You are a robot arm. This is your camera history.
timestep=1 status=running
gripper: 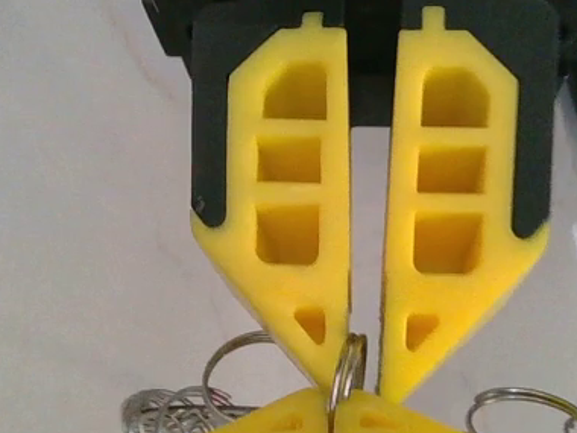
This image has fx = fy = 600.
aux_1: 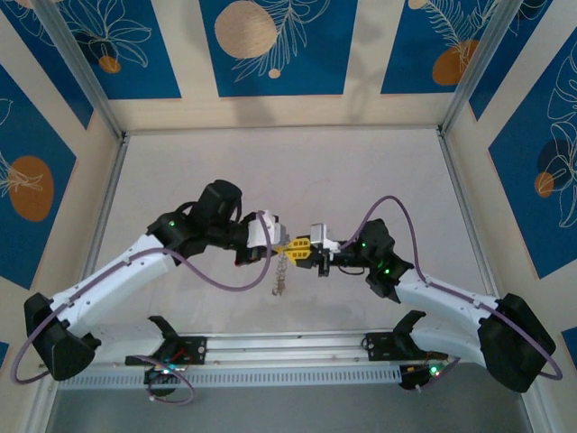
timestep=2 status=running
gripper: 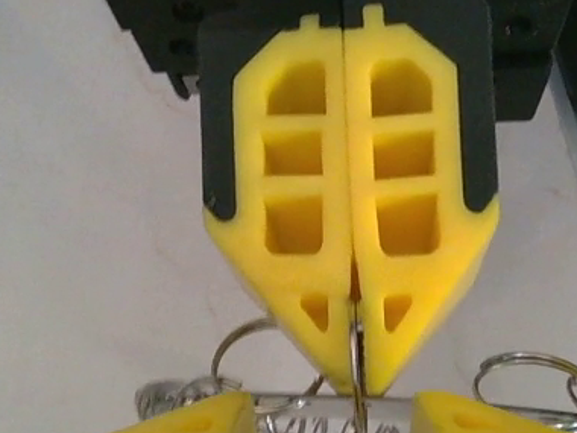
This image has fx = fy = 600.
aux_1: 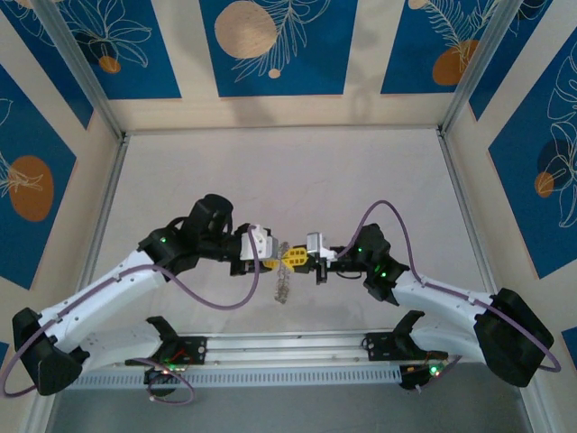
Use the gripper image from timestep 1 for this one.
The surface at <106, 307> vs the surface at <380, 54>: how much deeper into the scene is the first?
Something like 24.6cm.
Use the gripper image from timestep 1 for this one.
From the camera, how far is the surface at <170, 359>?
35.4cm or so.
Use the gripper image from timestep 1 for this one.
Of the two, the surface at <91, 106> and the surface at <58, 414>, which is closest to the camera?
It looks like the surface at <58, 414> is nearer.
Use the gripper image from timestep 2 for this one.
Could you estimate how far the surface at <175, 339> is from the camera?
Depth: 36.2cm.
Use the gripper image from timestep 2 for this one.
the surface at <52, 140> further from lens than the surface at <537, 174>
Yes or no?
yes
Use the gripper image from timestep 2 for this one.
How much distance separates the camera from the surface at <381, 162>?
Roughly 10.4cm from the viewpoint.
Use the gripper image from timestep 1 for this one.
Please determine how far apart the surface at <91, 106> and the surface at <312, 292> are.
It's about 39.9cm.
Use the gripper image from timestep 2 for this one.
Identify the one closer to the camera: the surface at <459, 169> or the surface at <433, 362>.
The nearer one is the surface at <459, 169>.
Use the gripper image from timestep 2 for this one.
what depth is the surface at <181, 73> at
14.8cm, roughly.
